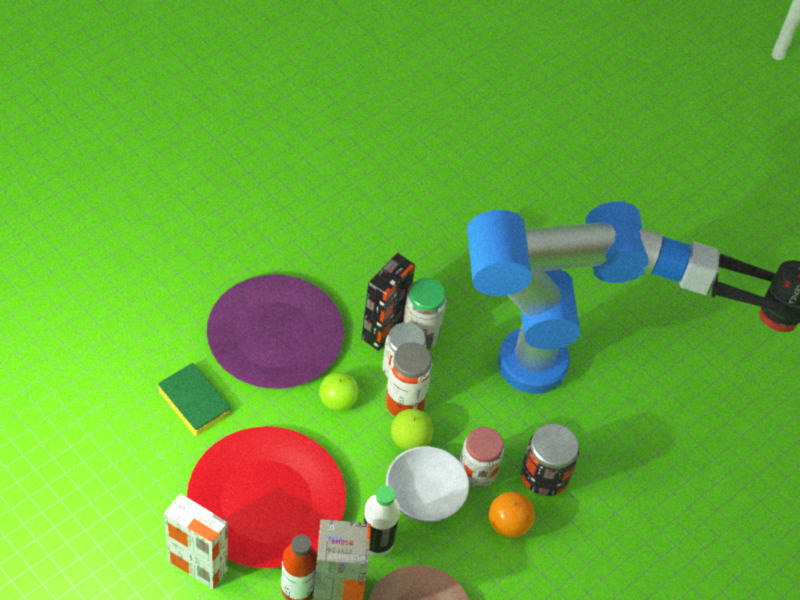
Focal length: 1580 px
1. Say the depth of the bowl @ column 428, row 483.
1) 9 ft 2) 17 ft
1
2. Need to know the nearer one: the spot at pixel column 353, row 172 or the jar @ column 482, row 456.
1) the jar @ column 482, row 456 2) the spot at pixel column 353, row 172
1
3. How far into the scene is the plate @ column 268, row 491, counting from the camera?
1) 24 ft 2) 15 ft 3) 5 ft 4) 9 ft
4
4. Please tell me the depth of the spot at pixel column 281, row 528 as seen from the camera.
1) 9 ft 2) 2 ft 3) 4 ft
1
5. what depth is the spot at pixel column 412, row 284 at
1) 9 ft 2) 17 ft 3) 32 ft 4) 61 ft
1
6. Please tell me the depth of the spot at pixel column 171, row 405 as seen from the camera.
1) 4 ft 2) 14 ft 3) 6 ft 4) 9 ft
4
7. The bowl @ column 428, row 483 and the plate @ column 268, row 491: distance? No need to be exact.
1 ft.
8. How far is the spot at pixel column 306, row 337 from where the picture was taken?
1) 9 ft 2) 5 ft
1
